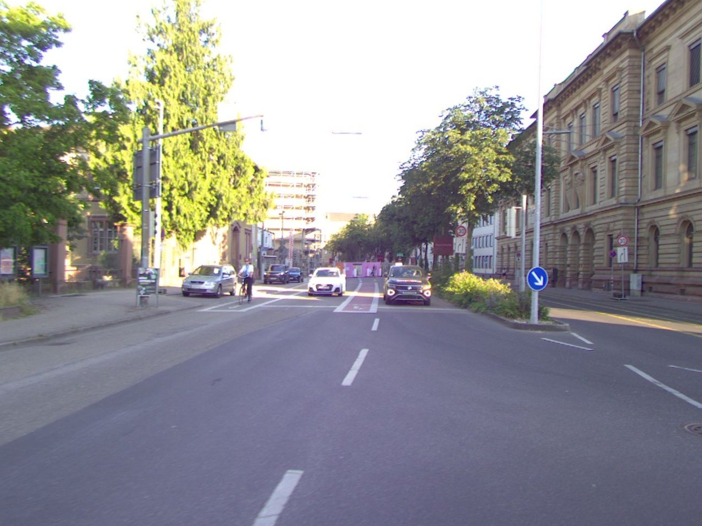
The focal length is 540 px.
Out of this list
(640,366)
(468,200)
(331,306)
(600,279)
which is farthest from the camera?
(600,279)

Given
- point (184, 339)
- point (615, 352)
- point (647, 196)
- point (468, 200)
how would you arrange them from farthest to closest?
1. point (647, 196)
2. point (468, 200)
3. point (184, 339)
4. point (615, 352)

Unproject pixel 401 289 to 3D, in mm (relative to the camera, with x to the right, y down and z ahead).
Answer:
(1911, 998, 21031)

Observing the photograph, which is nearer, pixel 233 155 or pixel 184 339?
pixel 184 339

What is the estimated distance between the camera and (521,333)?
12434 millimetres

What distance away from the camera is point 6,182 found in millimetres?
11988

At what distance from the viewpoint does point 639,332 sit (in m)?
13.4

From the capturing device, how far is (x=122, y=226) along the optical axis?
26.8m

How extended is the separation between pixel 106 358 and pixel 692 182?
31.2 meters

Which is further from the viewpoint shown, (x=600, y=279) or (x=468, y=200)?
(x=600, y=279)

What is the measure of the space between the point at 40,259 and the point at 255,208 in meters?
17.6

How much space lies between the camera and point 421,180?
26556mm

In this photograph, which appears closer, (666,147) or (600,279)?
(666,147)

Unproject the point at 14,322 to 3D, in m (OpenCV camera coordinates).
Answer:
(-7.60, 1.30, 11.96)

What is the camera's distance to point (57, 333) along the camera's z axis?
1120cm

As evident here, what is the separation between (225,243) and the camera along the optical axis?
4307 cm

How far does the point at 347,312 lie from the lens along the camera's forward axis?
56.3 ft

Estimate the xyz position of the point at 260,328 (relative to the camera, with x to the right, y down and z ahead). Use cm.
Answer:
(-212, 146, 1248)

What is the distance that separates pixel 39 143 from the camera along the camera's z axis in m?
12.9

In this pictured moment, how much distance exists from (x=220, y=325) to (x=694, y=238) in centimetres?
2813

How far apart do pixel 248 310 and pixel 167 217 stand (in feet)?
51.0

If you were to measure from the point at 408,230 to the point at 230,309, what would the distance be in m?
43.3

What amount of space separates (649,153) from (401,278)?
22.6 m
